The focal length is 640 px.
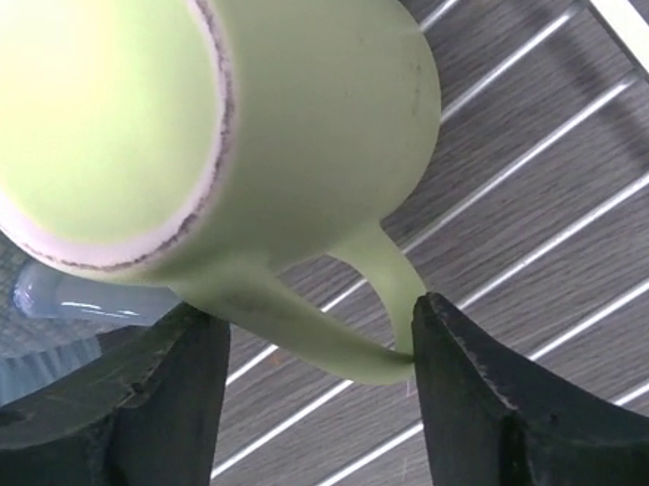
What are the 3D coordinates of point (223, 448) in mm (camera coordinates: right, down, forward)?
(-43, 88, 275)

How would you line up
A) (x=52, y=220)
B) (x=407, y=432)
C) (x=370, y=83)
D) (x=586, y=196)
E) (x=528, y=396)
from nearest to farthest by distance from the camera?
1. (x=528, y=396)
2. (x=52, y=220)
3. (x=370, y=83)
4. (x=586, y=196)
5. (x=407, y=432)

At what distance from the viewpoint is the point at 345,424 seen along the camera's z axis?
255 mm

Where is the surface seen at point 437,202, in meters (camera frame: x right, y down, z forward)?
(0.041, -0.015, 0.228)

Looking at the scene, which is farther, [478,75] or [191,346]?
[478,75]

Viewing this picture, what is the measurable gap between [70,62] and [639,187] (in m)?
0.18

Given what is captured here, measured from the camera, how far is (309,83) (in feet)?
0.36

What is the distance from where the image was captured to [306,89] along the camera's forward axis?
110 mm

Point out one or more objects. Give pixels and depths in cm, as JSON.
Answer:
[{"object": "lime green cup", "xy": [199, 89], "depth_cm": 9.5}]

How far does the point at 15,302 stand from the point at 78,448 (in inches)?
3.74

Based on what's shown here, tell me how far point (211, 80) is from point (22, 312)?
3.39 inches

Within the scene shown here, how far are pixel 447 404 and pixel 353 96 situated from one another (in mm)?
60

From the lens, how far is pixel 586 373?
0.725 ft

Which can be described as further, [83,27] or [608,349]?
[608,349]

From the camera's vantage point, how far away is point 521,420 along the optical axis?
0.07 metres

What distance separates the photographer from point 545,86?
0.21 m

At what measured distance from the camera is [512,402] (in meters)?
0.08

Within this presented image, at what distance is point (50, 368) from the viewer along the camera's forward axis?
204mm
